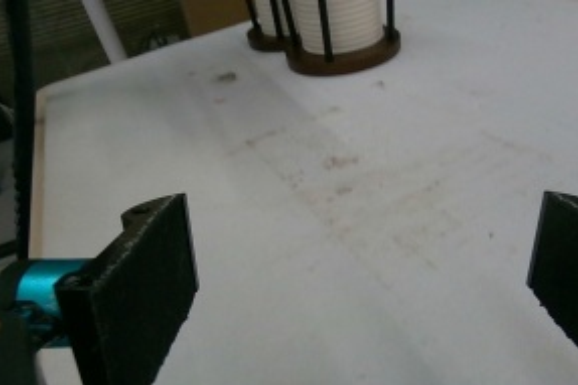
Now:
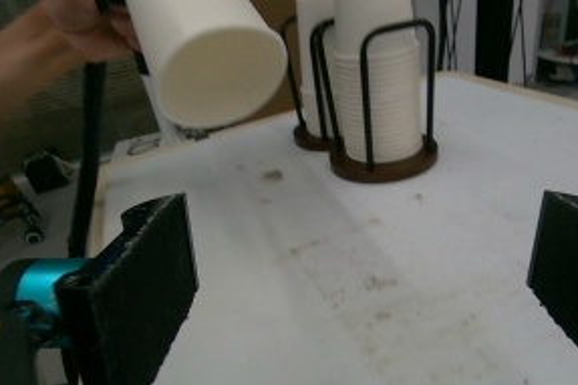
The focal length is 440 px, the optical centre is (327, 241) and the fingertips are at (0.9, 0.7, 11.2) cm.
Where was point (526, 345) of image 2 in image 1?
[492, 203]
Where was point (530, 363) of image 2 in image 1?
[496, 218]
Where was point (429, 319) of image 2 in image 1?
[392, 189]
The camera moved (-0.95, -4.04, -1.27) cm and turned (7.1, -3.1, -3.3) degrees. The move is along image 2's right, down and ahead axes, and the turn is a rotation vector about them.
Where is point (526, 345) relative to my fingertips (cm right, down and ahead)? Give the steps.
Same point in image 1: (492, 203)
Lens distortion: small
Without the rotation = (492, 203) rotated by (-7.1, 3.1, 3.3) degrees = (520, 268)
Parallax in y = 268 - 345 = -77 px
Pixels from centre = 268 - 241 = 27 px
Depth = (focal length · move down - pixels from centre · move ahead) / parallax = (440 · (-4.04) - 27 · (-1.27)) / (-77) = (-1777.6 - (-34.29)) / (-77) = -1743.31 / (-77) = 22.6 cm
Right of the camera = (x - centre x) · depth / focal length = (526 - 327) · 22.6 / 440 = 10.2 cm
Down from the camera = (y - centre y) · depth / focal length = (345 - 241) · 22.6 / 440 = 5.3 cm
From the fingertips = (right, down, depth) - fingertips = (10.2, 5.3, 22.6) - (0.9, 0.7, 11.2) = (9.3, 4.6, 11.4) cm
If I closed now, would that point be between the fingertips? no
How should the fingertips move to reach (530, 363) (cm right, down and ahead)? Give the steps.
Same point in image 1: (496, 218)
Lens distortion: small
Without the rotation = (496, 218) rotated by (-7.1, 3.1, 3.3) degrees = (524, 283)
Parallax in y = 283 - 363 = -80 px
Pixels from centre = 283 - 241 = 42 px
Depth = (focal length · move down - pixels from centre · move ahead) / parallax = (440 · (-4.04) - 42 · (-1.27)) / (-80) = (-1777.6 - (-53.34)) / (-80) = -1724.26 / (-80) = 21.6 cm
Right of the camera ≈ 10.1 cm
Down from the camera ≈ 6.1 cm
From the fingertips = (right, down, depth) - fingertips = (10.1, 6.1, 21.6) - (0.9, 0.7, 11.2) = (9.2, 5.4, 10.4) cm
If I closed now, would that point be between the fingertips? no
